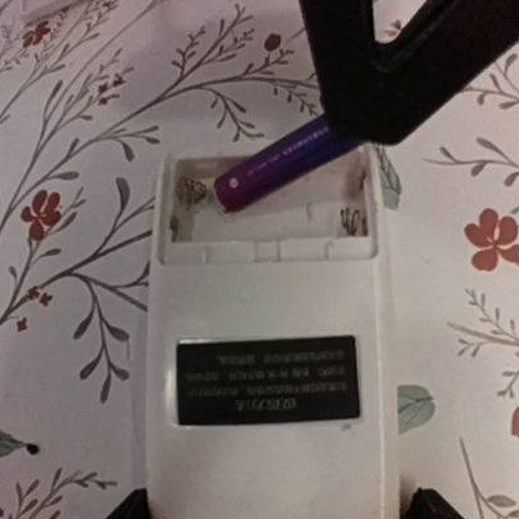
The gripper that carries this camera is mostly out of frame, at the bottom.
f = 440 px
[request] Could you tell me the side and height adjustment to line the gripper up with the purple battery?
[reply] 0.6 cm to the right and 7.5 cm up in the gripper's frame.
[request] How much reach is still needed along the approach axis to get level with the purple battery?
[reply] Approx. 3.4 cm.
